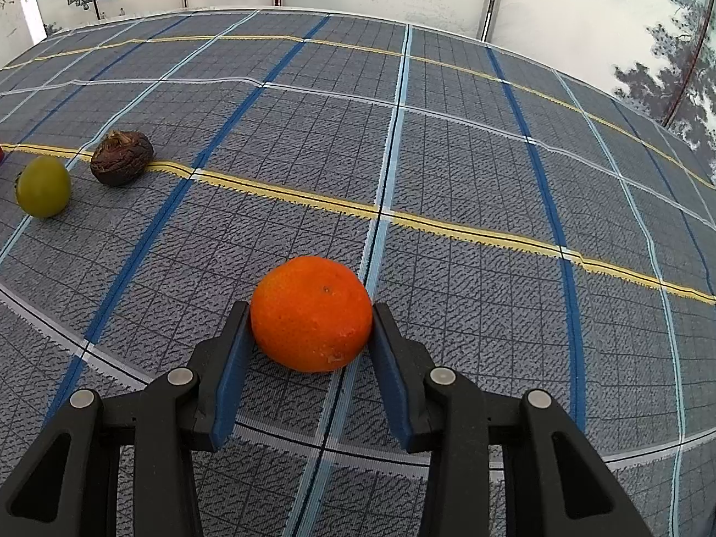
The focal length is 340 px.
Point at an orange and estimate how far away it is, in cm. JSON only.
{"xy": [309, 308], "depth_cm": 9.9}
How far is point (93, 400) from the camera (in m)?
0.061
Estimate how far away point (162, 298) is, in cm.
13.2
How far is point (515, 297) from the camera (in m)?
0.131
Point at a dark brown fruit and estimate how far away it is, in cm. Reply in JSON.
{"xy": [123, 154], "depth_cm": 16.4}
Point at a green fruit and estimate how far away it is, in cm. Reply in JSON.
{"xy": [43, 183], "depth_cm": 14.4}
